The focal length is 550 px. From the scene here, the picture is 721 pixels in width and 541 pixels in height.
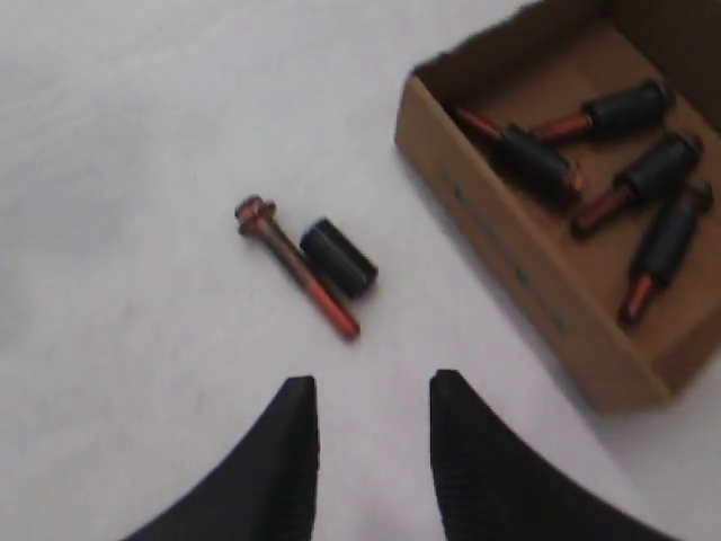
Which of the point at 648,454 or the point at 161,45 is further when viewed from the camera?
the point at 161,45

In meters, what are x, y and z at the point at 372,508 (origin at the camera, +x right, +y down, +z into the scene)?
(0.002, 0.103, 0.219)

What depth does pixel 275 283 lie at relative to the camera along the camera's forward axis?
24.6 centimetres

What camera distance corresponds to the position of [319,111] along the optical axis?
0.275m

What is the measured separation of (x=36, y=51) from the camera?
277 mm

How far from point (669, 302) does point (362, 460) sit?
0.153 metres

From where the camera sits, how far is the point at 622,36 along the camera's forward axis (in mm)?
298

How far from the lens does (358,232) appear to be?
0.840 feet

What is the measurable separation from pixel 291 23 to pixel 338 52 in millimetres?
30

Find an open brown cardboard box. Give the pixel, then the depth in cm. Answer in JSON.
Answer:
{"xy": [507, 272], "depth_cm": 23.8}

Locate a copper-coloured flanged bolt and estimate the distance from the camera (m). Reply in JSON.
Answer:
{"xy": [299, 269], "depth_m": 0.238}

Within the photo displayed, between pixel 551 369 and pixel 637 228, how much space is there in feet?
0.260

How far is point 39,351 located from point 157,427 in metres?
0.059

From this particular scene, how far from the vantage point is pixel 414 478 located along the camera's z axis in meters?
0.224

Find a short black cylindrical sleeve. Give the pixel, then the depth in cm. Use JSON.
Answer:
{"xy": [339, 257], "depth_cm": 23.4}

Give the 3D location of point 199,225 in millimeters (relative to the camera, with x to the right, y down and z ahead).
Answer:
(-76, -9, 252)

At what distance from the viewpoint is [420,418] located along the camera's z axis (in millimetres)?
232

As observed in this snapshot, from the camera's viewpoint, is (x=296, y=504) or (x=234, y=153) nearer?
(x=296, y=504)

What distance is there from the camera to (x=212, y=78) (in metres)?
0.277

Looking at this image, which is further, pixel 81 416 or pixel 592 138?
pixel 592 138
